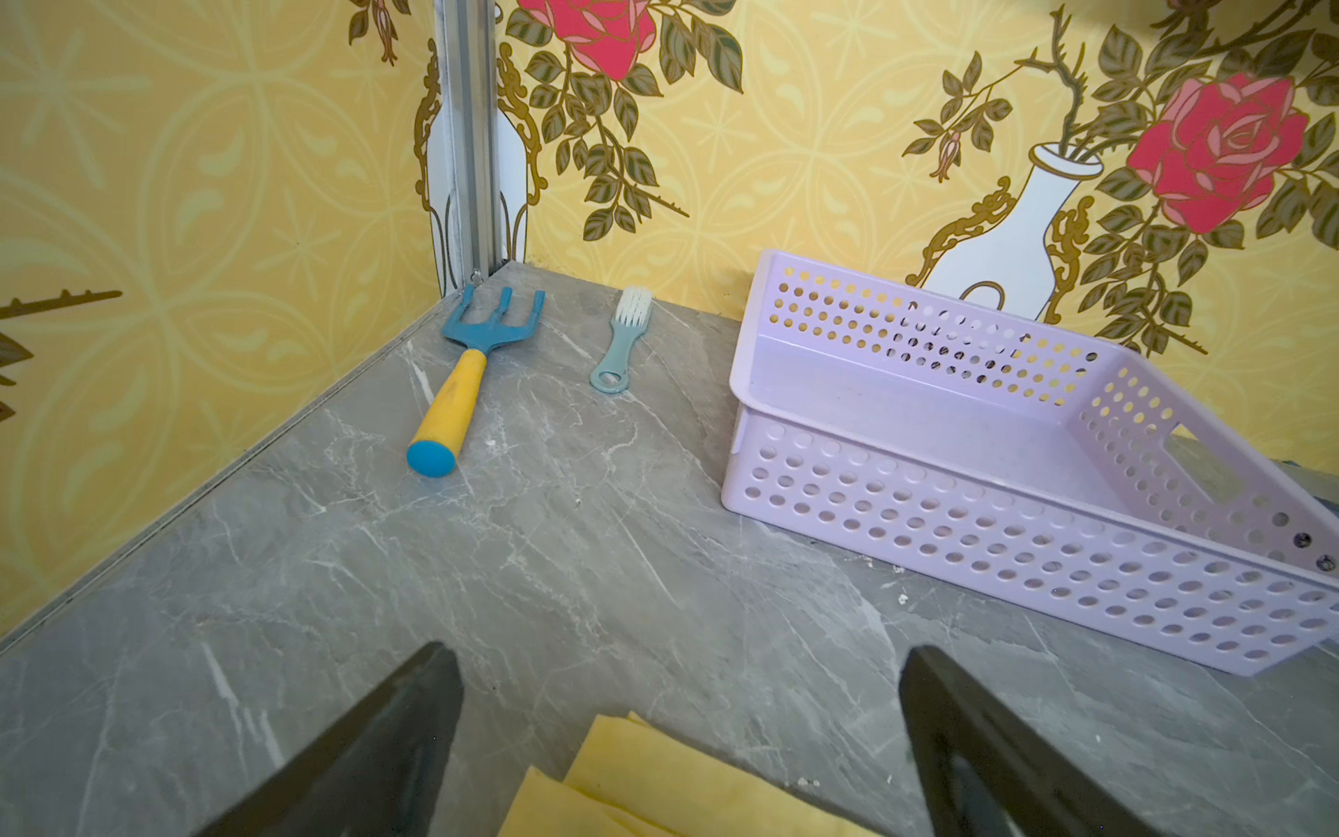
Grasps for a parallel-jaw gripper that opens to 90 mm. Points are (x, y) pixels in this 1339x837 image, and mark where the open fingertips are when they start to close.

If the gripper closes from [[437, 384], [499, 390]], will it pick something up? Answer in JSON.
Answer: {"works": true}

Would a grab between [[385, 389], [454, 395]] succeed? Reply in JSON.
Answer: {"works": false, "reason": "finger_hits_object"}

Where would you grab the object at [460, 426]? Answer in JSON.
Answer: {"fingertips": [[422, 410], [492, 417]]}

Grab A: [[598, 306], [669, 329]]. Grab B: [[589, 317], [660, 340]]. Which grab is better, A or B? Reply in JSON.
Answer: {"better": "A", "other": "slips"}

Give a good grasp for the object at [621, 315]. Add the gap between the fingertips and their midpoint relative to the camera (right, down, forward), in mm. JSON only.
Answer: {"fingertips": [[608, 310], [659, 322]], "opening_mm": 51, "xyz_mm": [-38, -82, 455]}

